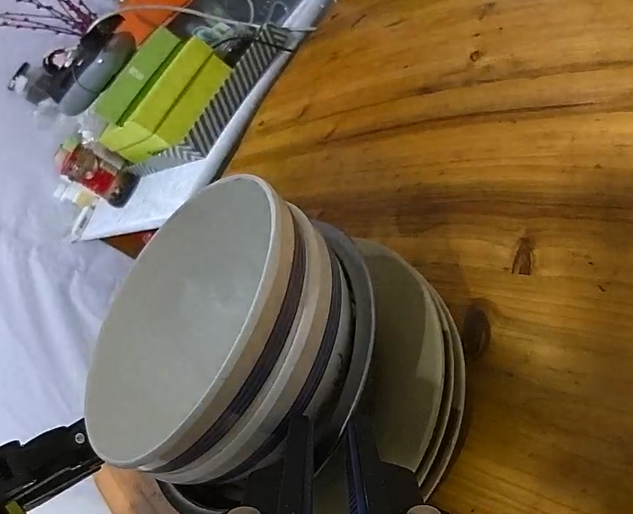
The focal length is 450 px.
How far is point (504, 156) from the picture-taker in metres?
0.21

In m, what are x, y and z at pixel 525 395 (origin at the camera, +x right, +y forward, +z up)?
(0.078, 0.146, -0.050)

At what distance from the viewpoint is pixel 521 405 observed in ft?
0.48

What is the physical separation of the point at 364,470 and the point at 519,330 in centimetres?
10.5

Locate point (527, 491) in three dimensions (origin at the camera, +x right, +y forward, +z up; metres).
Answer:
(0.074, 0.126, -0.079)

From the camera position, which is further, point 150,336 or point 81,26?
point 81,26

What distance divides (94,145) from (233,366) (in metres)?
0.75

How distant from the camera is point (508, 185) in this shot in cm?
20.1

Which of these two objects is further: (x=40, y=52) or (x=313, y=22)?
(x=40, y=52)

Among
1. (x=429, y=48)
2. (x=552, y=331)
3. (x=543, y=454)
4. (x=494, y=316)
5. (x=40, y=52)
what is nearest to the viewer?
(x=543, y=454)

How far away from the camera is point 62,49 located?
1.787 ft

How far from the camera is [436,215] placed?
0.735 feet

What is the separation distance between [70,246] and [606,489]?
119.8 cm

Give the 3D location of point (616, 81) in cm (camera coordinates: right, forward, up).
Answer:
(15.4, 18.2, 9.7)

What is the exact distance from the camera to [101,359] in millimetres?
172

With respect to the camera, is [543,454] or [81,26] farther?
[81,26]

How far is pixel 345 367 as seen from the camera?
0.13 m

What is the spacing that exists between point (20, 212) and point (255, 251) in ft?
3.56

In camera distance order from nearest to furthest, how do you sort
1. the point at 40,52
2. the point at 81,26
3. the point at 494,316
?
the point at 494,316, the point at 81,26, the point at 40,52

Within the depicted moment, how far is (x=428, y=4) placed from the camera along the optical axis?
1.175ft

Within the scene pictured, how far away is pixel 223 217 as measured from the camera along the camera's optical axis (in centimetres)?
17.0

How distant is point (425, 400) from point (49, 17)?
3.409 ft
